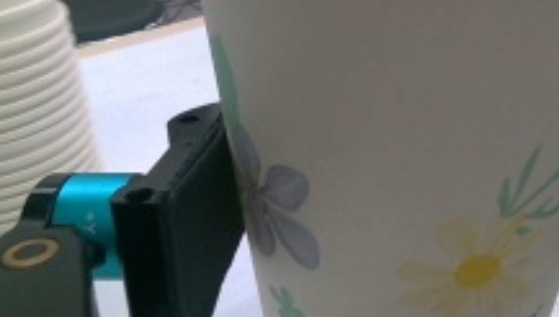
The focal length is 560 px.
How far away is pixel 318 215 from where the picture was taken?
7.4cm

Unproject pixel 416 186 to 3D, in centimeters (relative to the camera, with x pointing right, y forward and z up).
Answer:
(1.6, 6.6, -0.3)

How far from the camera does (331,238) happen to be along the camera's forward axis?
0.07 meters

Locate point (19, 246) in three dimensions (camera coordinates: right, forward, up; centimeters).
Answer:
(-3.1, 7.2, -1.0)

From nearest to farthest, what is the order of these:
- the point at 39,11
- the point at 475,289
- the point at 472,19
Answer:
the point at 472,19 → the point at 475,289 → the point at 39,11

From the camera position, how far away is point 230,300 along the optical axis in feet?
0.73

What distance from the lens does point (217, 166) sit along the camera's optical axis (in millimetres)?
87

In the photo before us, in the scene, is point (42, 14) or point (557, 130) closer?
point (557, 130)

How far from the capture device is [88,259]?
0.07 m

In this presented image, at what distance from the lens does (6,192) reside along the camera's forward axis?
0.23 m

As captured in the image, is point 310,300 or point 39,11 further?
point 39,11

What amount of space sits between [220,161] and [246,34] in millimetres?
27

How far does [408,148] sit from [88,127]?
0.21 m

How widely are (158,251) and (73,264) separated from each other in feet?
0.03

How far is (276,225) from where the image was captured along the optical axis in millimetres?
81

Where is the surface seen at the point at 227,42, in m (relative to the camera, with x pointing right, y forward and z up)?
(-0.006, 0.071, 0.015)

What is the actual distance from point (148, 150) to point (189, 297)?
0.809 feet

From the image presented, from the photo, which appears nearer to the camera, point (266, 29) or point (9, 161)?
point (266, 29)

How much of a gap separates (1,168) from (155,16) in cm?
103.5

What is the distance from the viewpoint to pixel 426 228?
6.9 cm

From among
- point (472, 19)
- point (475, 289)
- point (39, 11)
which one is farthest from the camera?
point (39, 11)

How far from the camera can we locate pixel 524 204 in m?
0.07
